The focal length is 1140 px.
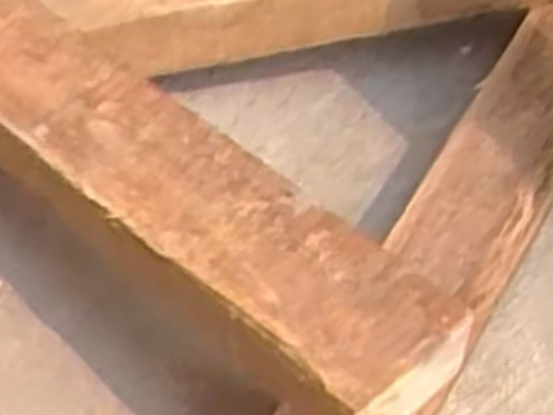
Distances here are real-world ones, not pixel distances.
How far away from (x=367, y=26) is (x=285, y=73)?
60 millimetres

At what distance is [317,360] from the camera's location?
36.6 cm

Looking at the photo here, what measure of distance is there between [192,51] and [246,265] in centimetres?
18.6

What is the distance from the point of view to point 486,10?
579 millimetres

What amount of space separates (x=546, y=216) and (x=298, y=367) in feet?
0.72

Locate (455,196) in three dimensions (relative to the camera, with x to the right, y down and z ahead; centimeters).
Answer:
(7.8, -0.5, 51.7)

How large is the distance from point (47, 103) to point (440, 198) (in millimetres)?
182

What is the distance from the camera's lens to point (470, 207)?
0.52 metres

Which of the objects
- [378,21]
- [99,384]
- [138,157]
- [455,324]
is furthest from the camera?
[378,21]

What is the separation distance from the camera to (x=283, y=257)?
1.286ft

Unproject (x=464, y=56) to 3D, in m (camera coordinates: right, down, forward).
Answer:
(0.098, -0.080, 0.619)

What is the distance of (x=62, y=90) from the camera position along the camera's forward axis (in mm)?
442

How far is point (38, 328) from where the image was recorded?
508mm

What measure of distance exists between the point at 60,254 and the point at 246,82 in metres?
0.14

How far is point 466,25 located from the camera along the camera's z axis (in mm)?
613

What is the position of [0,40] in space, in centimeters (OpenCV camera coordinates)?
(-11.2, -6.9, 46.0)

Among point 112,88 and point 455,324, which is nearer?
point 455,324

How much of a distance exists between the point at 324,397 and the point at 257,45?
0.23 meters

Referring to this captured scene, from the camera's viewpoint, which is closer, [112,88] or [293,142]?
[112,88]

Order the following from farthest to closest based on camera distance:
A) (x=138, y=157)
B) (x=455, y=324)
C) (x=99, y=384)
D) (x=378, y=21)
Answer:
(x=378, y=21)
(x=99, y=384)
(x=138, y=157)
(x=455, y=324)

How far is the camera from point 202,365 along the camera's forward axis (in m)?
0.51

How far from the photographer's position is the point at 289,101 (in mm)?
597

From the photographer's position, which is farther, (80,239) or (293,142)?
(293,142)
